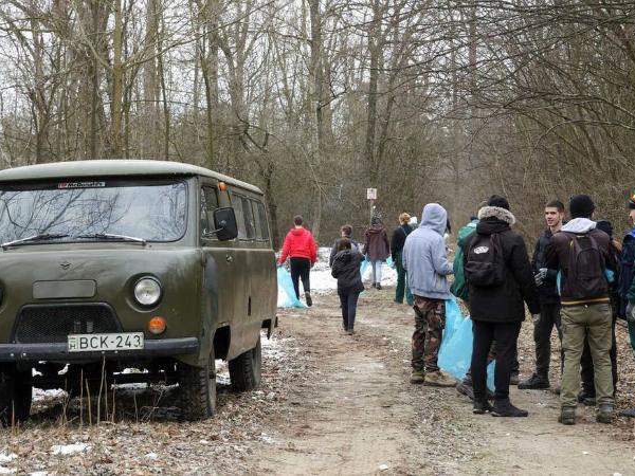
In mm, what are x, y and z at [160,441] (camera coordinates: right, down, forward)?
(-1148, 1488, 6529)

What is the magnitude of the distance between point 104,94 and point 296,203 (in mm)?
18357

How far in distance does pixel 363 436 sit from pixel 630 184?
7428 millimetres

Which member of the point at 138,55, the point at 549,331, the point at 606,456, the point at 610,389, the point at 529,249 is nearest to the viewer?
the point at 606,456

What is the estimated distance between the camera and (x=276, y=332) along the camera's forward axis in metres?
15.4

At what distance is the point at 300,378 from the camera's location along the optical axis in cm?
1069

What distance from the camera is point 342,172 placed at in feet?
133

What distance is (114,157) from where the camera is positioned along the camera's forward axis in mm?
16567

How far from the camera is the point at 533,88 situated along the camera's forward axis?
13399mm

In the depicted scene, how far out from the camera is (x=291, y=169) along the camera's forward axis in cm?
3887

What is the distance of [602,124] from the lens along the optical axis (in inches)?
538

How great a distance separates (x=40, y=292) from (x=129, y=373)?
122 centimetres

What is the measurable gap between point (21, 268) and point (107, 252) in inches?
26.1

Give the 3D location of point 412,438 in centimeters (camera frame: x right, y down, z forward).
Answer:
(76, 161, 714)

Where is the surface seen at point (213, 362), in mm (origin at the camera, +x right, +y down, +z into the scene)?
(-898, 1071, 7692)

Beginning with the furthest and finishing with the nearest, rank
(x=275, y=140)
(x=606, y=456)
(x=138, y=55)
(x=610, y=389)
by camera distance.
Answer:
(x=275, y=140) > (x=138, y=55) > (x=610, y=389) > (x=606, y=456)

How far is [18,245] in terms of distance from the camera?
733cm

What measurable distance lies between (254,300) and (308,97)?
87.3 ft

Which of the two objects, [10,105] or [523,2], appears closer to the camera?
[523,2]

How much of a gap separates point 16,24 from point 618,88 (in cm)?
1458

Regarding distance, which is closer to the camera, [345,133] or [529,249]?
[529,249]

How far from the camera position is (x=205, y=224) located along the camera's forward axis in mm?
7744

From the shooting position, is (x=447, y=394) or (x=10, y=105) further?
(x=10, y=105)
